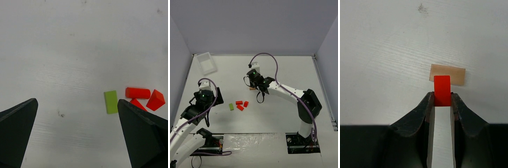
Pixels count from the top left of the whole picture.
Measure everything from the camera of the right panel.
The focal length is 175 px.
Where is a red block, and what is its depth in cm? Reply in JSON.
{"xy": [442, 90], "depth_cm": 13.9}
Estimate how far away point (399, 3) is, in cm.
28.1
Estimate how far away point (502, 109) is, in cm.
26.7
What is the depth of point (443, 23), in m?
0.277
